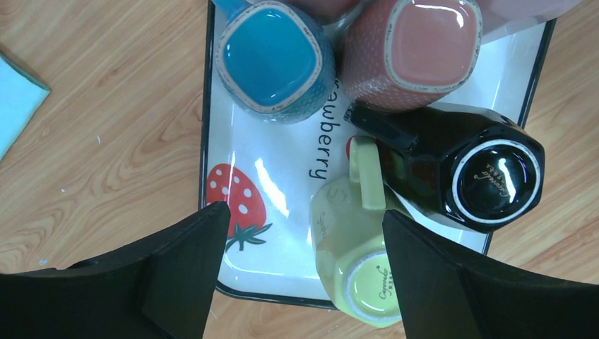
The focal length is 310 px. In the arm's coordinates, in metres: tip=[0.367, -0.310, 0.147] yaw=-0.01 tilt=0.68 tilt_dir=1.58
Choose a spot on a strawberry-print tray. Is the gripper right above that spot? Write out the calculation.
Strawberry-print tray: pixel (269, 162)
Spot straight below the gripper: (307, 165)
Gap right in the image ~ -0.034 m
Gap up in the image ~ 0.002 m
Image right, in the arm's axes = (cos(yaw), sin(yaw)) = (cos(-0.01), sin(-0.01)) = (1.000, -0.010)
Image up, in the arm's axes = (-sin(yaw), cos(yaw)) = (0.010, 1.000)
Move = gap right * image right + gap up * image up = -0.034 * (1.000, -0.010) + 0.002 * (0.010, 1.000) = (-0.034, 0.002) m
Target = tip + move = (0.367, -0.310) + (-0.034, 0.002) = (0.333, -0.308) m
Length of the move = sqrt((-0.034)**2 + 0.002**2) = 0.034 m
Lined up (within 0.02 m)? 0.034 >= 0.02, so no
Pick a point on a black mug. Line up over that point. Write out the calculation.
Black mug: pixel (463, 160)
Spot straight below the gripper: (307, 165)
Gap right in the image ~ 0.083 m
Gap up in the image ~ 0.024 m
Image right, in the arm's axes = (cos(yaw), sin(yaw)) = (cos(-0.01), sin(-0.01)) = (1.000, -0.010)
Image up, in the arm's axes = (-sin(yaw), cos(yaw)) = (0.010, 1.000)
Move = gap right * image right + gap up * image up = 0.083 * (1.000, -0.010) + 0.024 * (0.010, 1.000) = (0.083, 0.023) m
Target = tip + move = (0.367, -0.310) + (0.083, 0.023) = (0.450, -0.287) m
Length of the move = sqrt(0.083**2 + 0.023**2) = 0.086 m
Lined up to begin with (within 0.02 m)? 0.086 >= 0.02, so no
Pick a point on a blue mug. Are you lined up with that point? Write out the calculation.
Blue mug: pixel (273, 54)
Spot straight below the gripper: (307, 165)
Gap right in the image ~ -0.017 m
Gap up in the image ~ 0.076 m
Image right, in the arm's axes = (cos(yaw), sin(yaw)) = (cos(-0.01), sin(-0.01)) = (1.000, -0.010)
Image up, in the arm's axes = (-sin(yaw), cos(yaw)) = (0.010, 1.000)
Move = gap right * image right + gap up * image up = -0.017 * (1.000, -0.010) + 0.076 * (0.010, 1.000) = (-0.016, 0.076) m
Target = tip + move = (0.367, -0.310) + (-0.016, 0.076) = (0.351, -0.234) m
Length of the move = sqrt((-0.016)**2 + 0.076**2) = 0.078 m
Lined up (within 0.02 m)? 0.078 >= 0.02, so no
